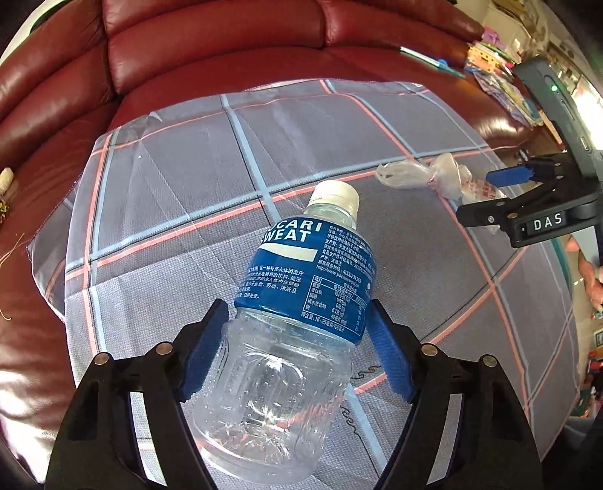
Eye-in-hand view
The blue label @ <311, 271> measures 53 millimetres across.
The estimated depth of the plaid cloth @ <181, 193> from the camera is 178 millimetres.
